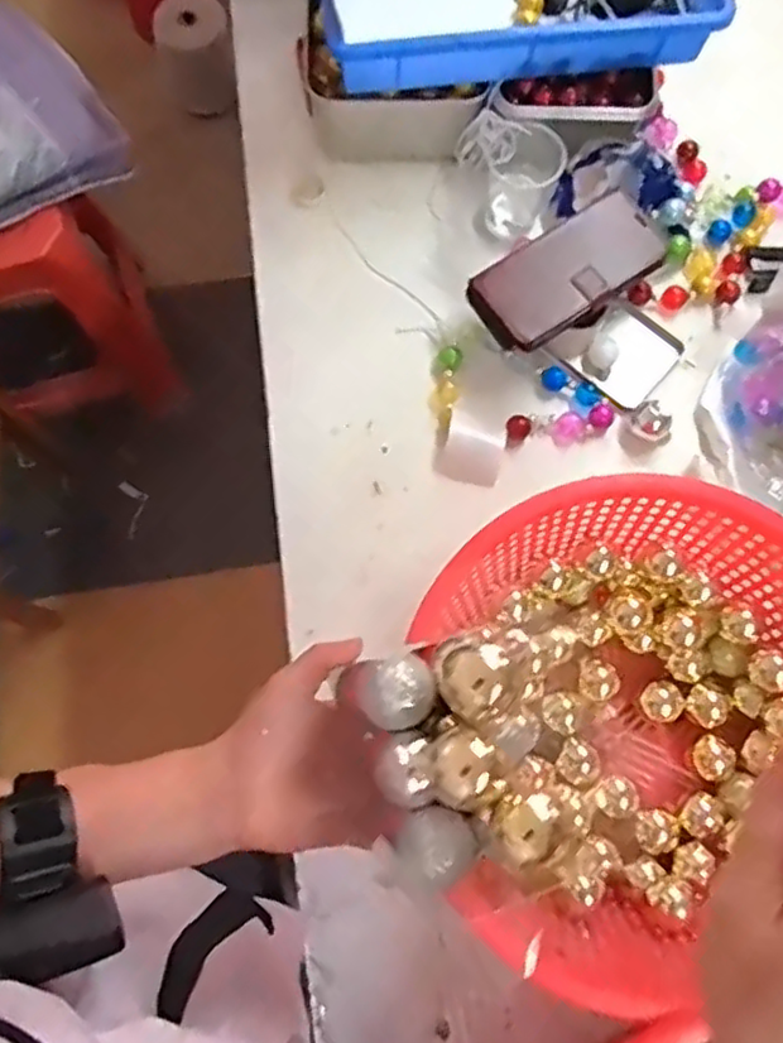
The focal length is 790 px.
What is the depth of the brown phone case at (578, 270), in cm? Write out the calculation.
Edge pixels: (484, 326), (650, 220)
Actual span ≈ 18.1 cm
Span in the image = √((650 − 484)² + (326 − 220)²) = 197 px
Depth = focal length × actual span / span in the image = 790 × 18.1 / 197 = 72.6 cm
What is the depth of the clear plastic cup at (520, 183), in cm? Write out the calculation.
Edge pixels: (546, 126), (494, 238)
Actual span ≈ 12.4 cm
Span in the image = √((546 − 494)² + (238 − 126)²) = 123 px
Depth = focal length × actual span / span in the image = 790 × 12.4 / 123 = 79.6 cm
